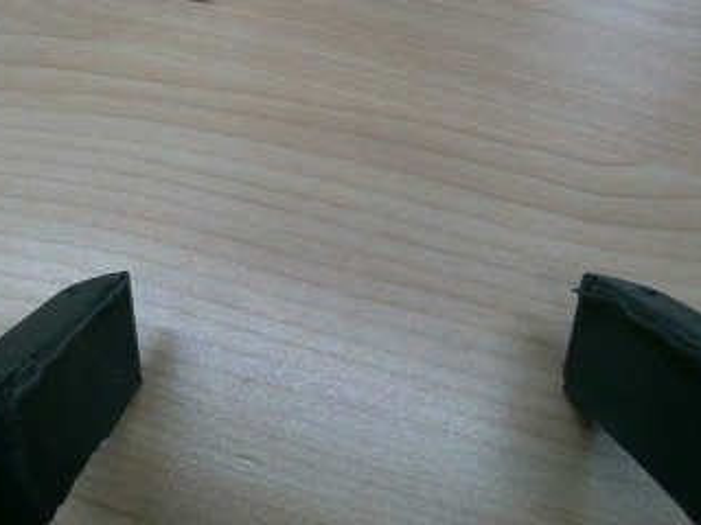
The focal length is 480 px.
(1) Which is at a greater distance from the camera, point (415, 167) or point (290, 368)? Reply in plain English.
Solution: Comparing point (415, 167) with point (290, 368), the object at greater depth is point (415, 167).
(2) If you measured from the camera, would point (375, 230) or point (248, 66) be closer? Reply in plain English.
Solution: In the comparison between point (375, 230) and point (248, 66), the closer to the camera is point (375, 230).
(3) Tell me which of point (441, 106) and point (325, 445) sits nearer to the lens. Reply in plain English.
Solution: Comparing point (441, 106) and point (325, 445), the smaller distance from the camera belongs to point (325, 445).
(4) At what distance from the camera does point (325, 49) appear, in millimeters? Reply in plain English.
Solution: The range from the camera to point (325, 49) is 143 millimetres.
